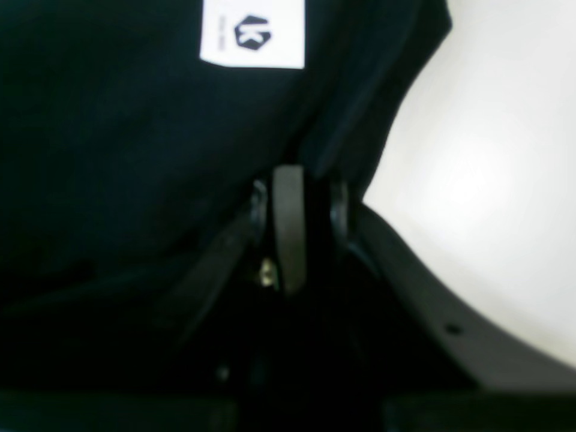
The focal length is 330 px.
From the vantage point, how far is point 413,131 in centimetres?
10.8

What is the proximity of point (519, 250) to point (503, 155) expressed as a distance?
34mm

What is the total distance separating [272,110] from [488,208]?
0.08 meters

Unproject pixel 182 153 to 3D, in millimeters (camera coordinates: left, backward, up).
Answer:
(35, -112, 21)

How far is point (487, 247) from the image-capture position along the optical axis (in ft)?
0.36

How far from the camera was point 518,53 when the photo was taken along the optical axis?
0.348 ft

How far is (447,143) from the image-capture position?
10.8cm

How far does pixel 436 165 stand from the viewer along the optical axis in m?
0.11

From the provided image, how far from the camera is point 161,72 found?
0.369 ft

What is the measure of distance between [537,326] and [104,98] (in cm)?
16.8

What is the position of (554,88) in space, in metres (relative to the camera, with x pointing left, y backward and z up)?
(-0.092, -0.106, 0.044)

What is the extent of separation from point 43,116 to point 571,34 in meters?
0.18

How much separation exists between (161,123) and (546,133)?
5.17 inches

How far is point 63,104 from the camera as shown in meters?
0.11

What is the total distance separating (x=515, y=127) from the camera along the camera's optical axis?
10.7cm

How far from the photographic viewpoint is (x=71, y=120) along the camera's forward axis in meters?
0.11

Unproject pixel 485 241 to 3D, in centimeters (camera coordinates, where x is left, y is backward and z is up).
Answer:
(-6.8, -10.9, -0.9)

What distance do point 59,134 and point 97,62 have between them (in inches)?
1.05
